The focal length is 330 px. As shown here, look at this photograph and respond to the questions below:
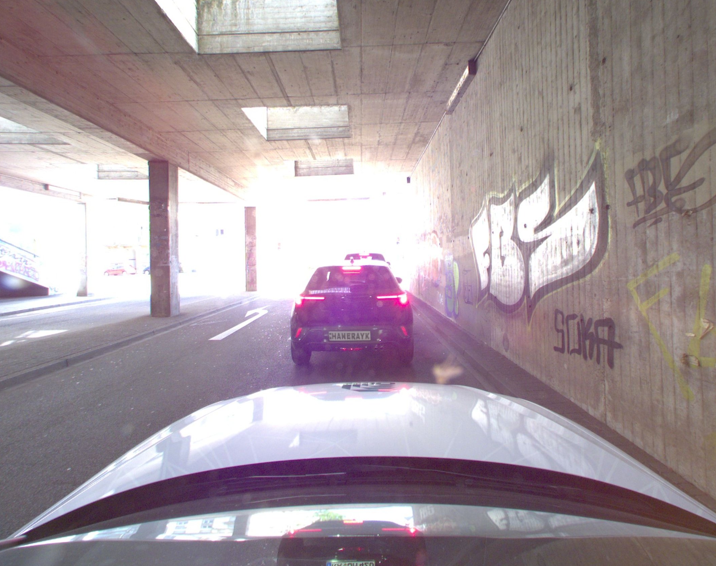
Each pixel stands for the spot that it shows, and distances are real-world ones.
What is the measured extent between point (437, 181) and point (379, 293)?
534 centimetres

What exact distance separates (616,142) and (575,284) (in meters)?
1.28

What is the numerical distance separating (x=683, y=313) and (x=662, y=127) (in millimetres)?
1229

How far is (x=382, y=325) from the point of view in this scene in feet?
15.0

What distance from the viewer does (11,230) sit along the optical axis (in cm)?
1593

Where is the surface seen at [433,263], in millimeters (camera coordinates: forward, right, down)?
(9489, 2206, -572)

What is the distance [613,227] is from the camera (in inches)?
102

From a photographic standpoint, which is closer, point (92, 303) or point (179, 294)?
point (179, 294)

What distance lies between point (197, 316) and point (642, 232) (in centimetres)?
920

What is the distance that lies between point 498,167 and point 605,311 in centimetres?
276

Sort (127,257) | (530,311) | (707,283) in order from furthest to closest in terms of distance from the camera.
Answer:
(127,257), (530,311), (707,283)

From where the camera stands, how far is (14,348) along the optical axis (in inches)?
223

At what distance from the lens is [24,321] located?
31.3 feet

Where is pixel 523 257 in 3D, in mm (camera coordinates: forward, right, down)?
(4126, 2131, -335)

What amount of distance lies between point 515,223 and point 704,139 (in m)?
2.41

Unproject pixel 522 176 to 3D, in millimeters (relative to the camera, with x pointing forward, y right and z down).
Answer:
(3995, 2091, -1332)

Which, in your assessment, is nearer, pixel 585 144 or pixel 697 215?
pixel 697 215

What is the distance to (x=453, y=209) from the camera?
7066mm

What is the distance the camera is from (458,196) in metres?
6.65

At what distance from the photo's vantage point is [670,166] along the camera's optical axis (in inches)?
81.9

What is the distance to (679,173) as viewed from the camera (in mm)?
2009

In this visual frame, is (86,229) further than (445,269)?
Yes

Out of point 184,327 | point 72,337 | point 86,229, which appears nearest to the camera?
point 72,337
